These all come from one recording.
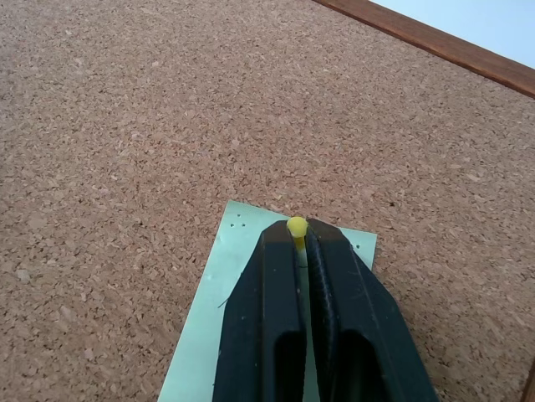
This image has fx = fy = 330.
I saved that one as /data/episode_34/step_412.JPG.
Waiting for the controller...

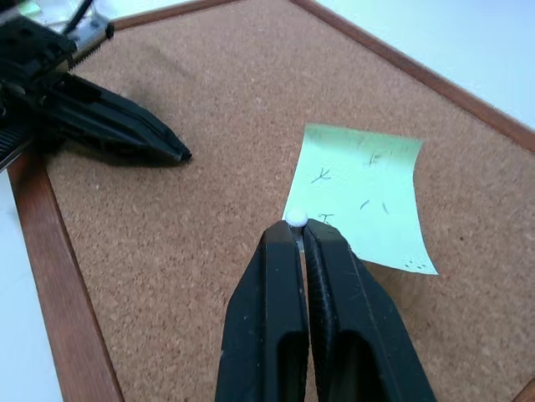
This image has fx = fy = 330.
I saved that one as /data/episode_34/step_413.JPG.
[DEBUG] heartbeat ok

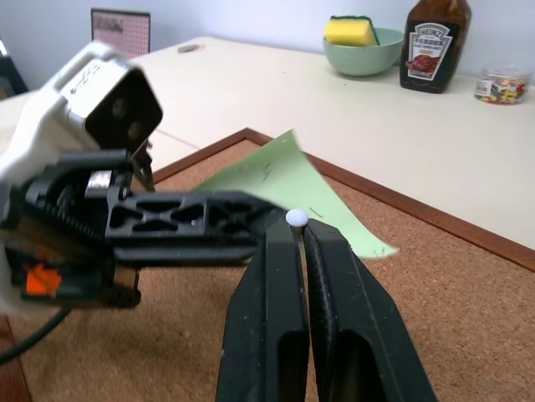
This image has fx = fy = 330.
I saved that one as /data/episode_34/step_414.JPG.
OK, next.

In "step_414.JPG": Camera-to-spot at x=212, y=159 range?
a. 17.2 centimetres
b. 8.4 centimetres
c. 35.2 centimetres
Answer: c
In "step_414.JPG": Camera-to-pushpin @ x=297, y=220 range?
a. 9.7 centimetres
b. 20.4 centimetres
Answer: a
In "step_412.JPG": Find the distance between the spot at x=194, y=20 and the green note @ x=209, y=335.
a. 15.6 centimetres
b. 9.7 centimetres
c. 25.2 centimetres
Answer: a
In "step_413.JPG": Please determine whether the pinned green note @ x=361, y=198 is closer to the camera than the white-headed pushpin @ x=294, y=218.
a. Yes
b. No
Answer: b
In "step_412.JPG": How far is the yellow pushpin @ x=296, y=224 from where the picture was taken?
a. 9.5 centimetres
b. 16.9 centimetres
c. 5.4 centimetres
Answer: a
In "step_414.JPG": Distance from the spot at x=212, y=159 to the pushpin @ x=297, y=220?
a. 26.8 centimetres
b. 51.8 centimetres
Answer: a
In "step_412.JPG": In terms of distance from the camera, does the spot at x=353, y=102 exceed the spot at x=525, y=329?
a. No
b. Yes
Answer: b
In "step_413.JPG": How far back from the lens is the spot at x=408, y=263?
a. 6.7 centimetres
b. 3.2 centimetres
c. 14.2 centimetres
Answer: c
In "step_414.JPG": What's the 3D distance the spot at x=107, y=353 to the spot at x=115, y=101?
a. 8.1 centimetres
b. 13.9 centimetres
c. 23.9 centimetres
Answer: b
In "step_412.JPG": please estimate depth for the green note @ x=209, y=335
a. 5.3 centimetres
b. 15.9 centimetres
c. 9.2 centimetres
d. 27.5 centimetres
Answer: c
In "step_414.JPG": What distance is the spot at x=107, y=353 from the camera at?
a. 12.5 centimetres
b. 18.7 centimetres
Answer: b
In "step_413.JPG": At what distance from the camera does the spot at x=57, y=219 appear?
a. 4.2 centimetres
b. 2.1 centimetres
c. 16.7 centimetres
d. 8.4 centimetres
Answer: c
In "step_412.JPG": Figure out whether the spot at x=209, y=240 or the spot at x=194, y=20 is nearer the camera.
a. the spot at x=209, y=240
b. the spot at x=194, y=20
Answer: a
